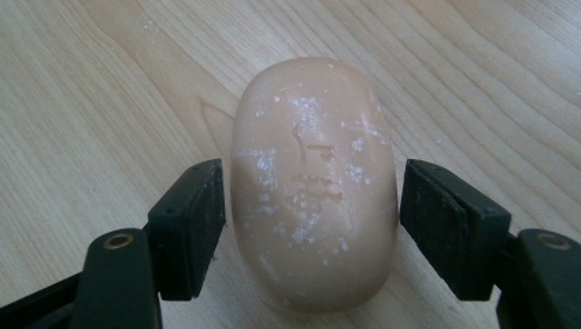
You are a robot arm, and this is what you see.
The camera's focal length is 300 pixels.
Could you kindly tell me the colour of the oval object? The oval object is a pale peach colour.
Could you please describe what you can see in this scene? A peach-coloured oval bar that looks like soap lies on a pale surface with a wood grain. It has white specks and some shallow markings on its top. Two dark gripper fingers are positioned on either side of it.
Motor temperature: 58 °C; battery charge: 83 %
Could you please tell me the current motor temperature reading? The motor temperature reading is 58 °C.
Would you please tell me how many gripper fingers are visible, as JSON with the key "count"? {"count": 2}
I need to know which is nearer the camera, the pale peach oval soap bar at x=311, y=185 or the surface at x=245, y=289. It looks like the pale peach oval soap bar at x=311, y=185 is nearer.
